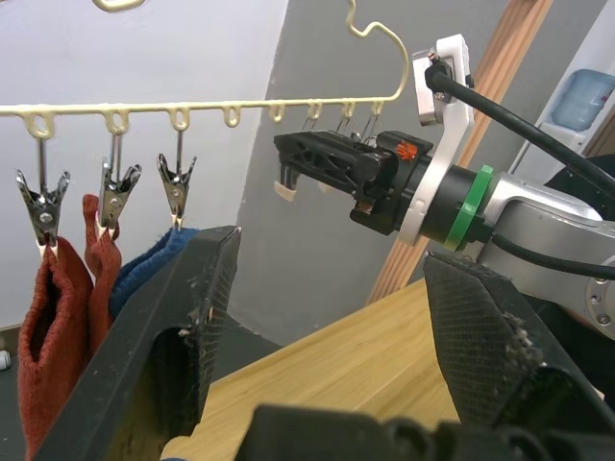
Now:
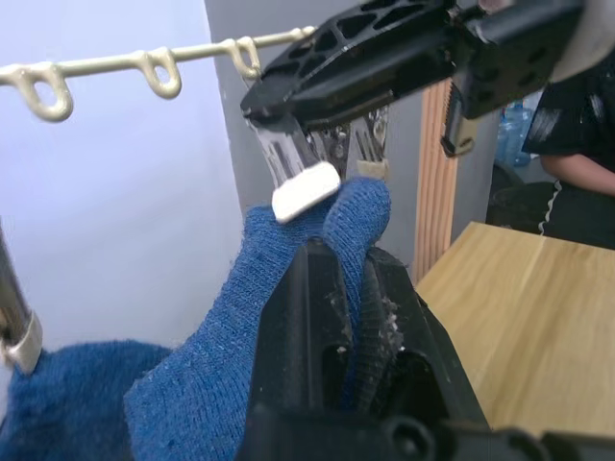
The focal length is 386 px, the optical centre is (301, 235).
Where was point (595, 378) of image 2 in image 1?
hidden
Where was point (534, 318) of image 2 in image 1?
hidden
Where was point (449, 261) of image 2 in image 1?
[399, 297]
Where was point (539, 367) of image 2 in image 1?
[430, 395]
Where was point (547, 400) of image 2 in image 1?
[425, 417]
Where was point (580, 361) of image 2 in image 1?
hidden
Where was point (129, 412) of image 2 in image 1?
on the gripper
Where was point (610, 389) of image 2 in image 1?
hidden
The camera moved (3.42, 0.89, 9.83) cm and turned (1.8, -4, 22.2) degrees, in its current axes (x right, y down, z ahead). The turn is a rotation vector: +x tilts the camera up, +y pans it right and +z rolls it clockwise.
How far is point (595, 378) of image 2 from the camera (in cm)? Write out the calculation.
Match in image 1: hidden, so can't triangulate
Depth ~ 31.5 cm
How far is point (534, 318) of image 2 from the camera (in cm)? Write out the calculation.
Match in image 1: hidden, so can't triangulate
Depth ~ 38.0 cm
